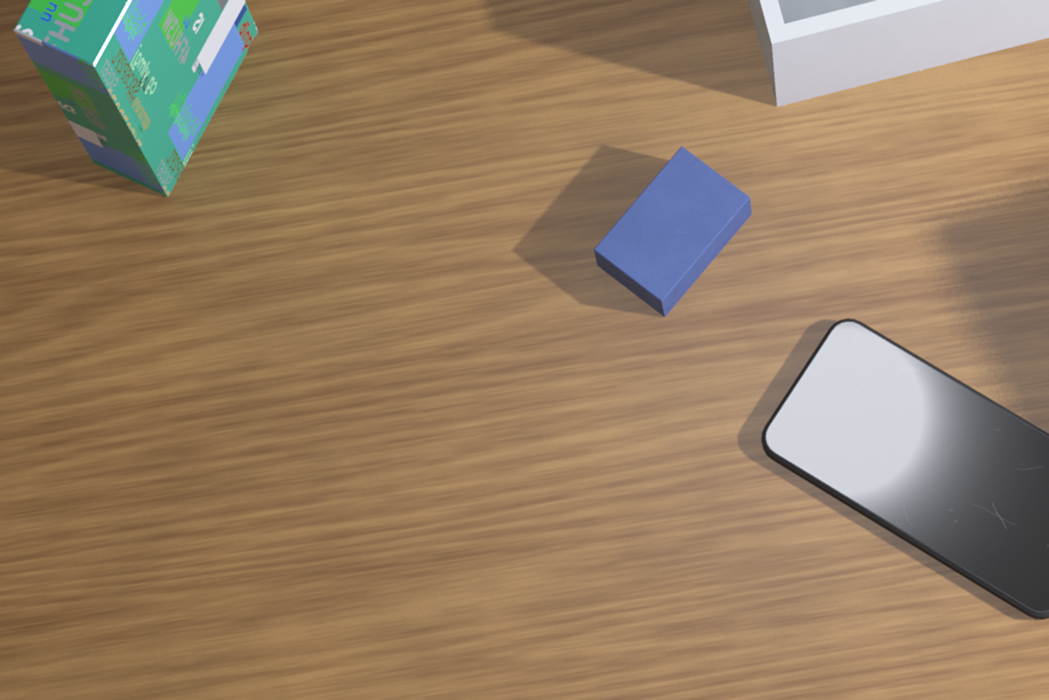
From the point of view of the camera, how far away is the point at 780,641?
156.6 centimetres

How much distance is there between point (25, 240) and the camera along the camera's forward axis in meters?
1.646

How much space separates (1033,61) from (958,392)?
15.3 centimetres

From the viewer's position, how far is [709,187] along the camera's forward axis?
1.600m

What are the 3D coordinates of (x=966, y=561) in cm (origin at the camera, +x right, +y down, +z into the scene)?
(18.1, 8.6, 156.0)

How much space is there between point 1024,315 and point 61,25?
41.8 centimetres

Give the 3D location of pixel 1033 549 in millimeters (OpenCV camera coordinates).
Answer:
(208, 82, 1558)

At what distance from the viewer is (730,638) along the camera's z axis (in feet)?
5.144

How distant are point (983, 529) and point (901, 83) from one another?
20.1cm

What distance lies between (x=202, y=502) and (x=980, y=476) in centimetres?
32.6

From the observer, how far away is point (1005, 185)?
161.2 centimetres

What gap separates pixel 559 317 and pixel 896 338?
14.3cm

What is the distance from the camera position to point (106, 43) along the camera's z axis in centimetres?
149.5

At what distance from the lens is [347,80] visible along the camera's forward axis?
1.653m

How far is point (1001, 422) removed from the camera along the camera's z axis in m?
1.575

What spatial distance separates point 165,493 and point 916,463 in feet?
1.034

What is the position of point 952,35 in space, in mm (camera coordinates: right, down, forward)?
(180, -132, 1600)

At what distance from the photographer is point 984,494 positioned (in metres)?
1.567
